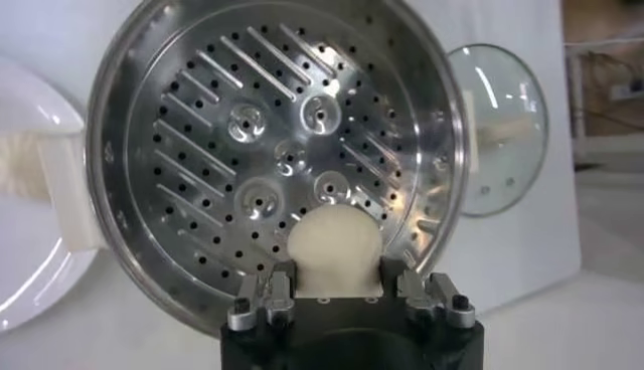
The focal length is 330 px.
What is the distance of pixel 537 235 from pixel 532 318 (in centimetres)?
15.3

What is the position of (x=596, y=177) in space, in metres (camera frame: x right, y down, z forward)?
(1.070, -0.054, 1.292)

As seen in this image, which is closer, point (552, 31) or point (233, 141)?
point (233, 141)

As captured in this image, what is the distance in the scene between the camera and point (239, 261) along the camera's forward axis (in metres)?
0.317

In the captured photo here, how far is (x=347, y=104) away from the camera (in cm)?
33.6

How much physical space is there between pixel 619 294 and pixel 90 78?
2.939 feet

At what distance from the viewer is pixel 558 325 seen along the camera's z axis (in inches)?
21.12

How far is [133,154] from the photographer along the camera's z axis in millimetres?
279

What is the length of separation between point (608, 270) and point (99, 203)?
0.869 m

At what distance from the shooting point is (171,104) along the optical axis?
0.286 metres

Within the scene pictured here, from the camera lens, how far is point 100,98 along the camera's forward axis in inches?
8.19

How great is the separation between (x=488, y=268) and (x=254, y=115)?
0.507 meters

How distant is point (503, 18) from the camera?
1.873 feet

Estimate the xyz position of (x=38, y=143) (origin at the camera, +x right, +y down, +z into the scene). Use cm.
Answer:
(-19.4, -3.2, 22.2)

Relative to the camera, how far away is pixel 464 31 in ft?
1.801

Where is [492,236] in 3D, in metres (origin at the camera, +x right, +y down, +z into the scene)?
(0.301, 0.082, 0.591)

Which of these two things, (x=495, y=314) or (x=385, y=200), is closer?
(x=385, y=200)

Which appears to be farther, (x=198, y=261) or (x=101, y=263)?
(x=101, y=263)

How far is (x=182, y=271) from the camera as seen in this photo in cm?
30.0

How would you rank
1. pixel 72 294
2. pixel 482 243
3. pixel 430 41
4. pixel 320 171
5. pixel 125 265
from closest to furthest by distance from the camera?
pixel 125 265 < pixel 430 41 < pixel 320 171 < pixel 72 294 < pixel 482 243

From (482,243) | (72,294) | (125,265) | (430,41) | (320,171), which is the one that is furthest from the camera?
(482,243)

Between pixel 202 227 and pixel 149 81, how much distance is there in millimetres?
133

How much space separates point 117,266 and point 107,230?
0.242 metres
